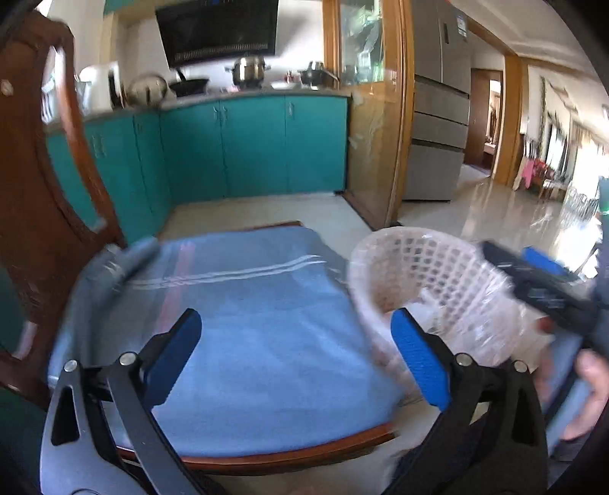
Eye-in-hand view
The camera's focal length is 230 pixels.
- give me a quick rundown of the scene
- It's an indoor kitchen area with teal cabinets and pots along the counter, and a shiny floor running off to another room on the right. In front there's a blue cloth over a wooden seat, next to a pale perforated basket. Dark gripper fingers with blue pads show at the bottom, and part of a person's hand is at the right edge.
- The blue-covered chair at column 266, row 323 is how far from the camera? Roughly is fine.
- around 27 centimeters
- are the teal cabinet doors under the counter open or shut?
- The teal cabinet doors are shut.
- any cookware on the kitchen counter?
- Yes, there are pots and a pan on the counter.
